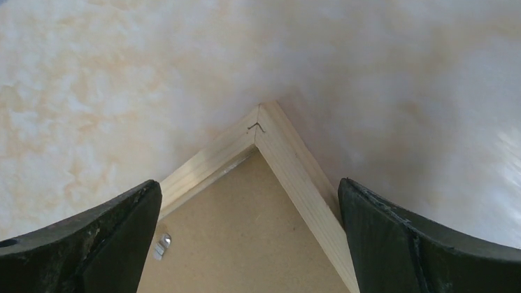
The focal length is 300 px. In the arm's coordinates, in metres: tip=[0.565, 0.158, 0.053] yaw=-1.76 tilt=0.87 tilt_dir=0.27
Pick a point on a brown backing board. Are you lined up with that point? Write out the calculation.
Brown backing board: pixel (245, 260)
Spot straight below the gripper: (272, 174)
Gap right in the image ≈ -0.019 m
Gap up in the image ≈ -0.058 m
Image right, in the arm's axes = (cos(yaw), sin(yaw)) = (cos(-1.76), sin(-1.76)) = (-0.188, -0.982)
Image up, in the arm's axes = (-sin(yaw), cos(yaw)) = (0.982, -0.188)
Move = gap right · image right + gap up · image up = -0.019 · (-0.188, -0.982) + (-0.058) · (0.982, -0.188) = (-0.053, 0.030) m
Goal = tip + move = (0.565, 0.158) + (-0.053, 0.030) = (0.512, 0.188) m
Length of the move = √((-0.053)² + 0.030²) = 0.061 m
Lined up (within 0.02 m)? 0.061 ≥ 0.02, so no
